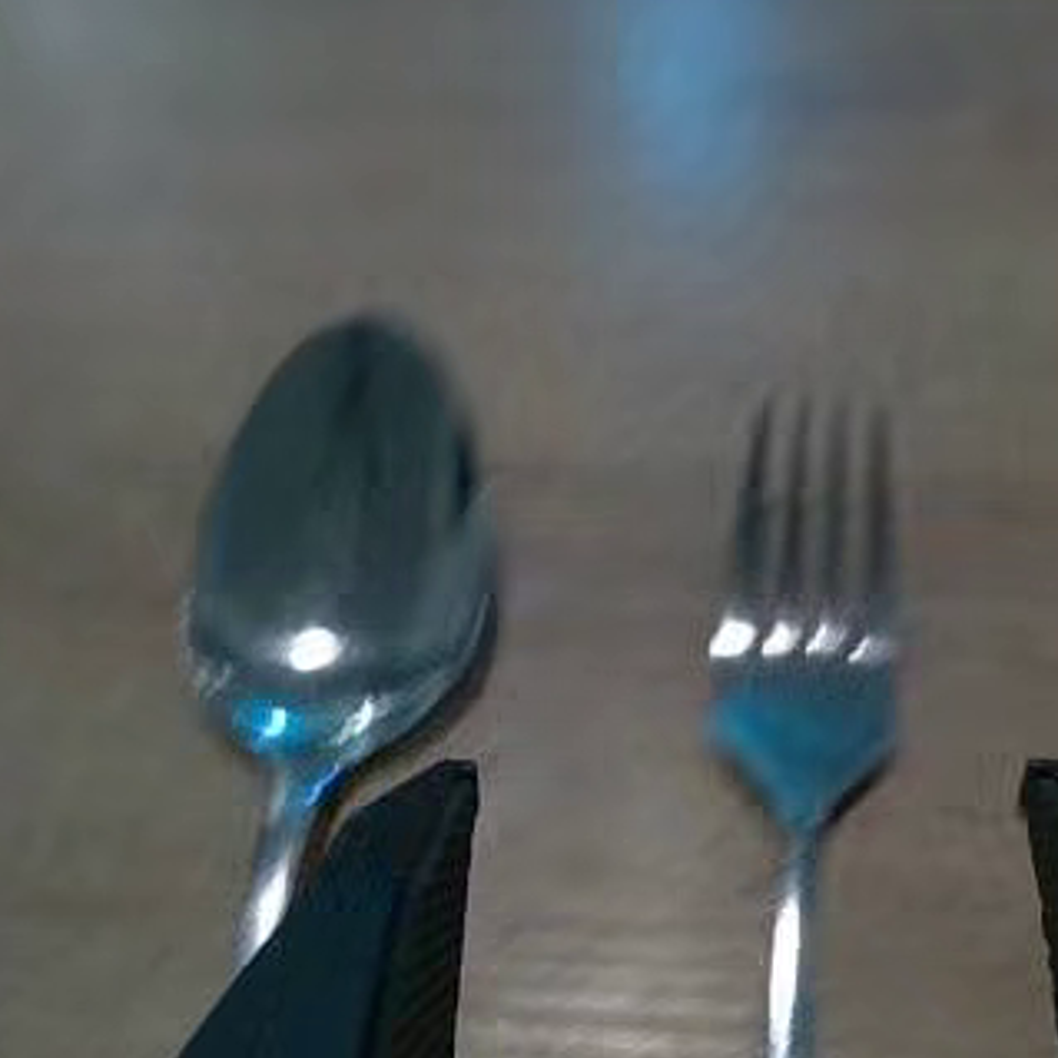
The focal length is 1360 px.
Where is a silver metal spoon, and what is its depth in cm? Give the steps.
Pixel: (333, 562)
Edge pixels: (186, 658), (496, 603)
Size in pixels = sqrt((496 - 186)**2 + (658 - 603)**2) = 315 px
Physical size ~ 3.6 cm
Distance = focal length * physical size / size in pixels = 1360 * 3.6 / 315 = 15.5 cm
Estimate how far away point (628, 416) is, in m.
0.18
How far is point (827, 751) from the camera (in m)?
0.15
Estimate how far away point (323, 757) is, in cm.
14.6
